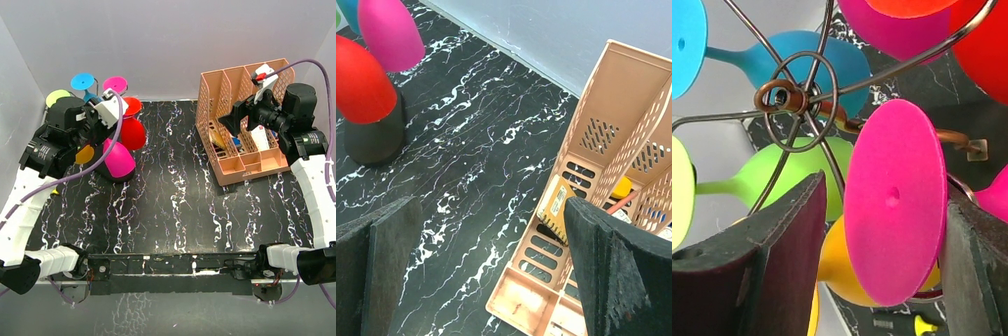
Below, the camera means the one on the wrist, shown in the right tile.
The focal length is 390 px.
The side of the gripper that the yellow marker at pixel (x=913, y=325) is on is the right.
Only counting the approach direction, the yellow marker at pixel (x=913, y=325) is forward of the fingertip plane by 0.049 m.
